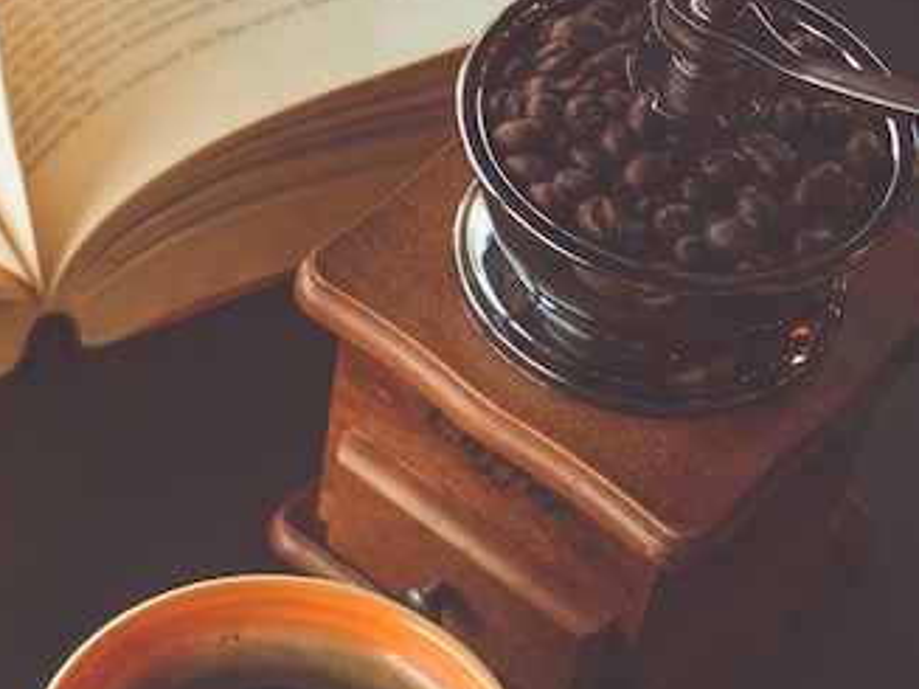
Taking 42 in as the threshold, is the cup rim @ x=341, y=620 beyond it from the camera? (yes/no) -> no
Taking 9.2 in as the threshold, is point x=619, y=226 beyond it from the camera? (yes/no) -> yes
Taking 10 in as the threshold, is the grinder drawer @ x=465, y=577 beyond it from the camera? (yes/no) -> yes
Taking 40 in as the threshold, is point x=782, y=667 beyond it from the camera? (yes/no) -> no
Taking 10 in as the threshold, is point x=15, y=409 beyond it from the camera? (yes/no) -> yes
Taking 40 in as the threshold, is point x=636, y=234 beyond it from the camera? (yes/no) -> no
